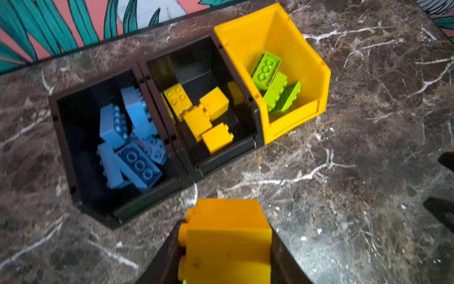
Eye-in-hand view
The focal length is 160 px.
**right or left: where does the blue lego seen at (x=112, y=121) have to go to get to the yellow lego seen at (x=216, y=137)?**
Right

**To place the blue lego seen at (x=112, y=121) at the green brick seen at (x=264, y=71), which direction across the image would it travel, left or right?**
Right

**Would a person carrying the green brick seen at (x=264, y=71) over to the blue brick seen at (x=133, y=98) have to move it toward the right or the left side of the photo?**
Left

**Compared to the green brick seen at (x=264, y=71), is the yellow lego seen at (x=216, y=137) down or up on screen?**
Down

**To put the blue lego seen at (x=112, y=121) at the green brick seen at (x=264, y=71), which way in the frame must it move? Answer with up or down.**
Up

